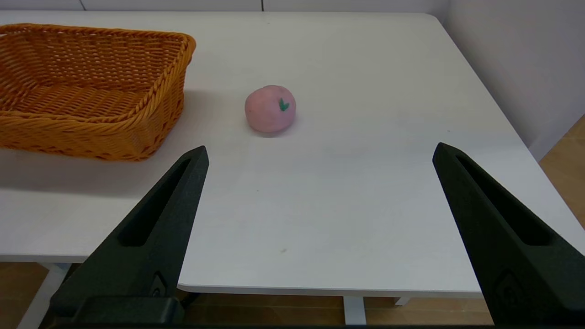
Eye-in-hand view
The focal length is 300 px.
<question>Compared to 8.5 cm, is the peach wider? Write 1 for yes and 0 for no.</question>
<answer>0</answer>
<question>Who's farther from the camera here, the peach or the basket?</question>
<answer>The basket</answer>
